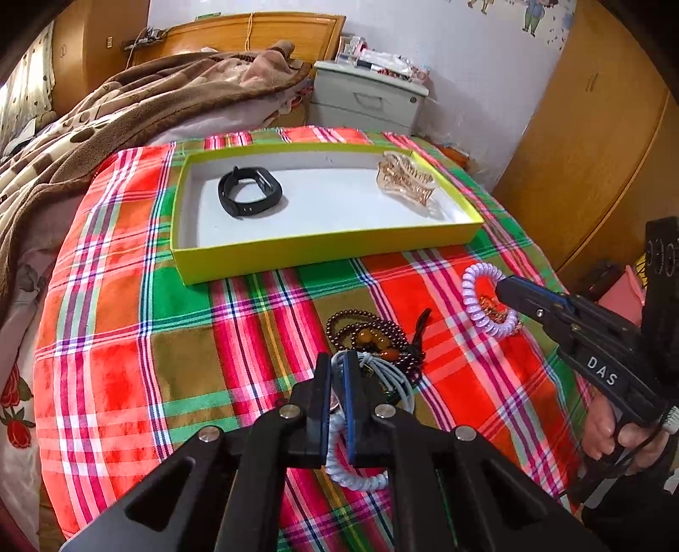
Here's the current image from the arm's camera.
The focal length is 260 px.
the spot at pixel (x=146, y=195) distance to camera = 207 millimeters.
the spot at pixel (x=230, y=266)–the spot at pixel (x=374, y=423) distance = 135 millimeters.
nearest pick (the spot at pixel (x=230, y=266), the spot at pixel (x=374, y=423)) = The spot at pixel (x=374, y=423).
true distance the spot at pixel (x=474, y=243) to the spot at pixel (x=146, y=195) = 359 millimeters.
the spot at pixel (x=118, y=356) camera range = 119 millimeters.
